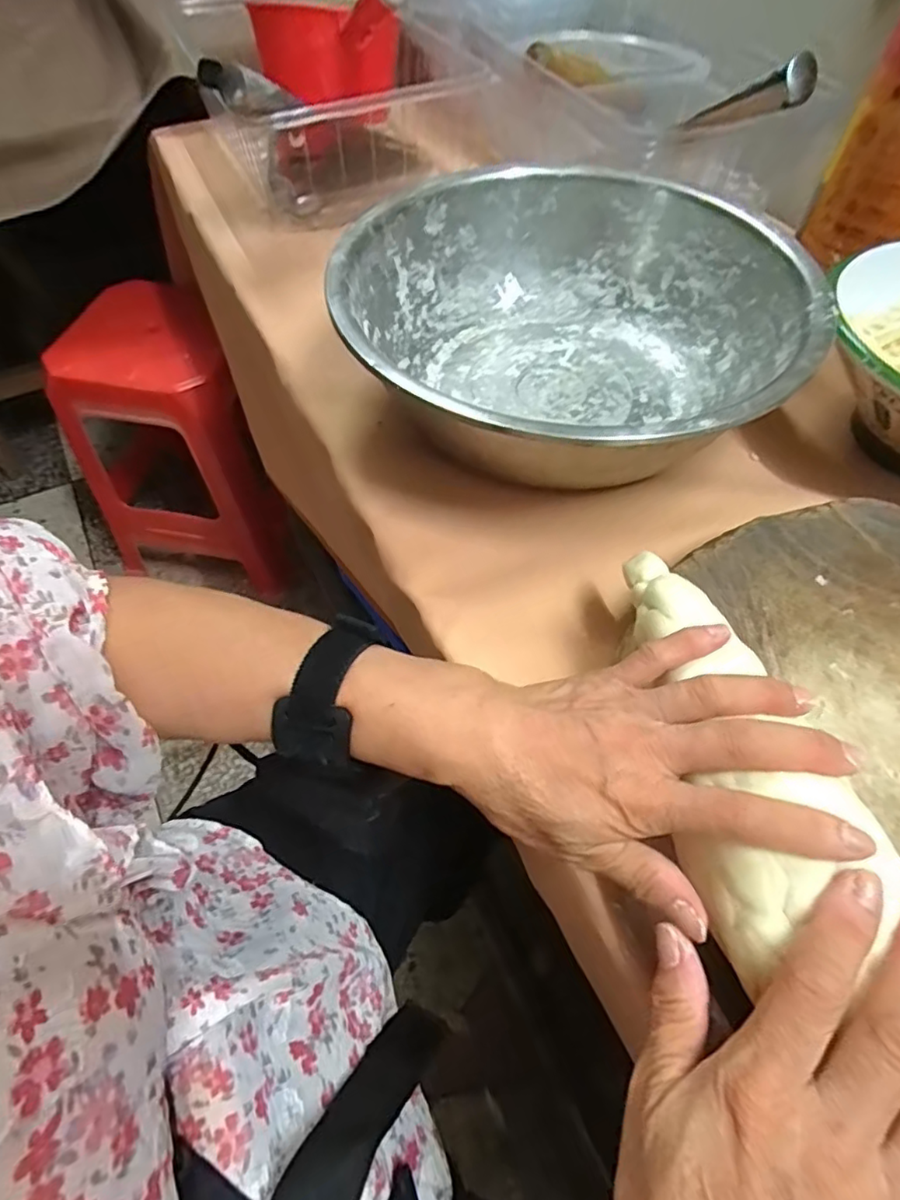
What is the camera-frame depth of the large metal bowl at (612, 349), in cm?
45.3
